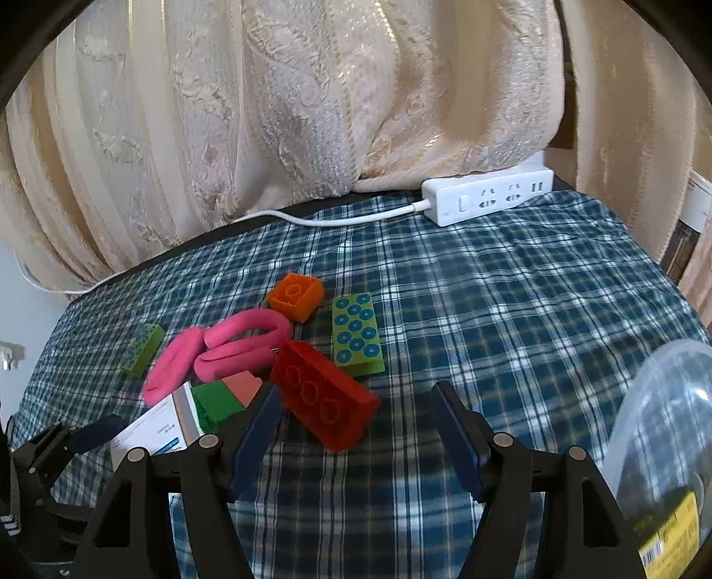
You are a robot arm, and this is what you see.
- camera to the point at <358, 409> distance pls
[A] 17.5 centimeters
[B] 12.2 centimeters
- B
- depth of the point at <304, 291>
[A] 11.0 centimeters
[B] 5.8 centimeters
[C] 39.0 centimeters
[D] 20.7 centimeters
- D
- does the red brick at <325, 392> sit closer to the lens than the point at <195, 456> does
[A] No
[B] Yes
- A
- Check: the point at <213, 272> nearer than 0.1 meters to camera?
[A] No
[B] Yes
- A
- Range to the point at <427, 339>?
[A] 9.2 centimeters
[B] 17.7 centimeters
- B
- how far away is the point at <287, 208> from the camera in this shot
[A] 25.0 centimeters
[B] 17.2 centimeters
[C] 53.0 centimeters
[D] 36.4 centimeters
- D
